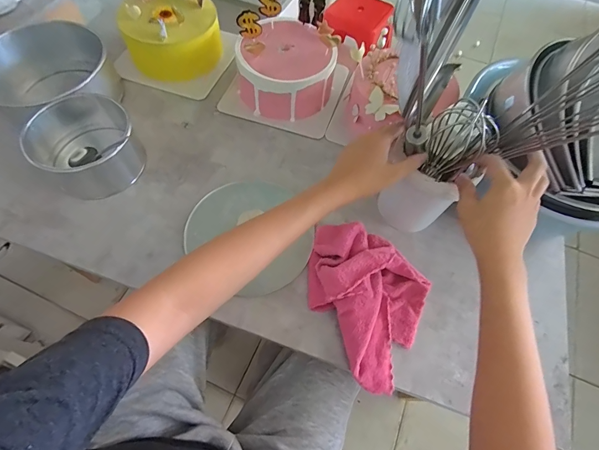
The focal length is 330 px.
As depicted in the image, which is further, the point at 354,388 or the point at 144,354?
the point at 354,388

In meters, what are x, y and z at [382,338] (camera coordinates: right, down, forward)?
(0.110, 0.149, 0.436)

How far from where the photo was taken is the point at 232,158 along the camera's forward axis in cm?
56.8

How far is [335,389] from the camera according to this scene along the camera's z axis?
0.458m

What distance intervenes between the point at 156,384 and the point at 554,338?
542 millimetres

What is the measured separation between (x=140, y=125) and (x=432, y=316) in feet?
1.850

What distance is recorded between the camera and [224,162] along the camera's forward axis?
1.853ft

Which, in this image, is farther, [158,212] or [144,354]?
[158,212]

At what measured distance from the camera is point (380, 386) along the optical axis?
415 millimetres

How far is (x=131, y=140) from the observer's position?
0.542 m

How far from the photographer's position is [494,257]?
0.313m

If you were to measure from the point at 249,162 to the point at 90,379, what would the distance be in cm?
41.4

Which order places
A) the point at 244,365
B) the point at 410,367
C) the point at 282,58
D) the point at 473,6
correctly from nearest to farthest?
1. the point at 473,6
2. the point at 410,367
3. the point at 282,58
4. the point at 244,365

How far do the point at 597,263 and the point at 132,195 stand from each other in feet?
4.479

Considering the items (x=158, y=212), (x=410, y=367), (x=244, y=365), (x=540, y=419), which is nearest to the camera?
(x=540, y=419)

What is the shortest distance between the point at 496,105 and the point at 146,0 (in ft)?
2.092

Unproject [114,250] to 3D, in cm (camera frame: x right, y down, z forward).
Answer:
(-26.7, 3.7, 47.6)

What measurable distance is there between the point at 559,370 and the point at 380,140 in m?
0.387

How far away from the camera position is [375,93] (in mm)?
527

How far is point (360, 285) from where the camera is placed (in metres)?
0.438

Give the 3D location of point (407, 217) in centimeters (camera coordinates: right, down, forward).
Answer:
(16.9, -1.2, 51.9)

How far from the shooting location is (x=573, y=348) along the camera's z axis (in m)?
0.925

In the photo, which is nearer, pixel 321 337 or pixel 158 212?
pixel 321 337
